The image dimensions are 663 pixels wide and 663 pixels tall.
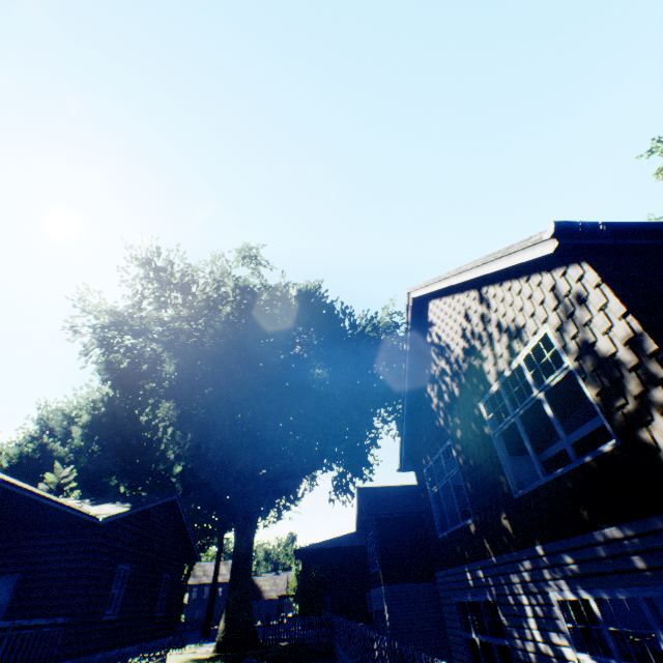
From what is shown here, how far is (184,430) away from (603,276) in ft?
90.1

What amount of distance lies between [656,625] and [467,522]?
4.80 metres

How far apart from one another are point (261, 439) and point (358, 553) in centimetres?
2423

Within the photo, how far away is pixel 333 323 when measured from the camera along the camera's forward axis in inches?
1162

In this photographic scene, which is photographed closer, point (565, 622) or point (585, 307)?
point (585, 307)

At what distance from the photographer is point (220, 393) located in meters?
25.3

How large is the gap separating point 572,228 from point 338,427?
1109 inches

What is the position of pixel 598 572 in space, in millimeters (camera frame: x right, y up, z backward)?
(3753, -3389, -4664)

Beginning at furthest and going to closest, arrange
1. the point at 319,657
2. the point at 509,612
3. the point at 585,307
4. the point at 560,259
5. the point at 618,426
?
1. the point at 319,657
2. the point at 509,612
3. the point at 560,259
4. the point at 585,307
5. the point at 618,426

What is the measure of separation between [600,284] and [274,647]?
26705mm

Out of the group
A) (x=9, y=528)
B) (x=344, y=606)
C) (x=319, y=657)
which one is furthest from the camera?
(x=344, y=606)

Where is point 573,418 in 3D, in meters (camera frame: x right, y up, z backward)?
(13.90, -4.97, -19.05)

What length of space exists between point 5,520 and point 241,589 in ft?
59.4

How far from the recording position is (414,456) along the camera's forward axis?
1260cm

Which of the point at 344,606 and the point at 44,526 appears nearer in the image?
the point at 44,526

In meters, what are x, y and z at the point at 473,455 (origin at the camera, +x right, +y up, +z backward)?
(3.48, -3.03, -8.11)

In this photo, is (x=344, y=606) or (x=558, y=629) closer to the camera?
(x=558, y=629)

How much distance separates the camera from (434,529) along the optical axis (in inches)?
423

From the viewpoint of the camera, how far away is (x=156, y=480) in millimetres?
21484

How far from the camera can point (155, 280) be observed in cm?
2706

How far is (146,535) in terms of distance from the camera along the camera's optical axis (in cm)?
1477

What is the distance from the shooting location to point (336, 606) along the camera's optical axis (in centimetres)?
3538

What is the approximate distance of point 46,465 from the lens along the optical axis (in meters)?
45.6
